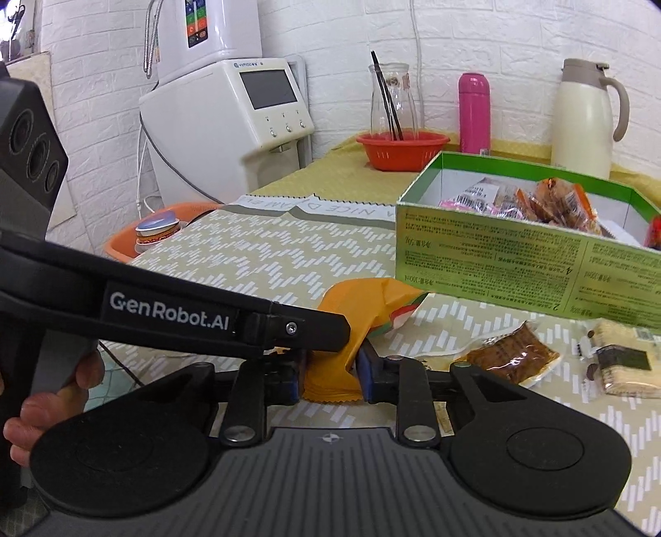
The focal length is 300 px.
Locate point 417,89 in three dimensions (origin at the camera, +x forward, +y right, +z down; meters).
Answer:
(0.600, 0.194, -0.408)

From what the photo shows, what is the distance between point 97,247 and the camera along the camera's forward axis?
29.93 inches

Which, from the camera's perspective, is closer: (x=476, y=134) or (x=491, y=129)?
(x=476, y=134)

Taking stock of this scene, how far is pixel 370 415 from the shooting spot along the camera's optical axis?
15.1cm

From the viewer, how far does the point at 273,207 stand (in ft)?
1.47

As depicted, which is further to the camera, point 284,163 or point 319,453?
point 284,163

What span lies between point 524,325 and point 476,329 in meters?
0.05

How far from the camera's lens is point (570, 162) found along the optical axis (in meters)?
0.42

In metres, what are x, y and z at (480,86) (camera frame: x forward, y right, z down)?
(0.464, 0.285, -0.349)

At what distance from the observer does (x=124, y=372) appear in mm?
185

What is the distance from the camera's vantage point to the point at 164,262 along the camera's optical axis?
33.3 centimetres

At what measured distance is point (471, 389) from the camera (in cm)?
7.3

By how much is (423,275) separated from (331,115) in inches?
25.52

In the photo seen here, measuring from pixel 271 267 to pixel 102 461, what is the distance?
0.26 meters

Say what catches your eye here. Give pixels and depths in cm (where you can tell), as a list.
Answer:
- brown snack [508, 355]: 14.2 cm
- white water dispenser [231, 116]
- box [496, 256]: 19.3 cm
- orange basin [122, 242]: 62.6 cm

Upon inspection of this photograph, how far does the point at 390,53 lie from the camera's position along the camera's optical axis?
1.894 feet

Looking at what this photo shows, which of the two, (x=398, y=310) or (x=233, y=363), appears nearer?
(x=398, y=310)

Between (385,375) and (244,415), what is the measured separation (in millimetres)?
51
